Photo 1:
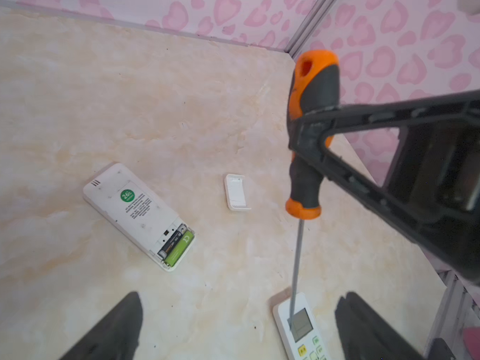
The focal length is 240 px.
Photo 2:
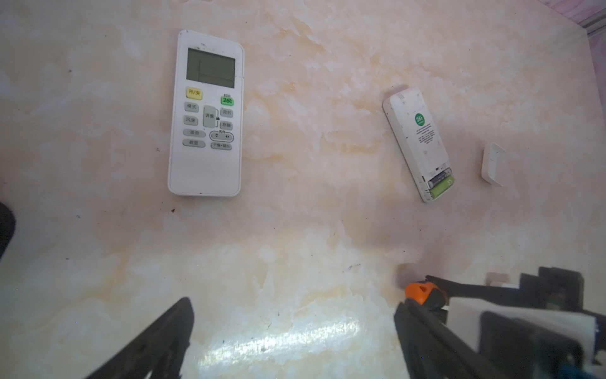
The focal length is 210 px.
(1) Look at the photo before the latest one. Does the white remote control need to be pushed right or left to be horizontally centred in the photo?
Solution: Right
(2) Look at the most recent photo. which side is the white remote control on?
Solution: Right
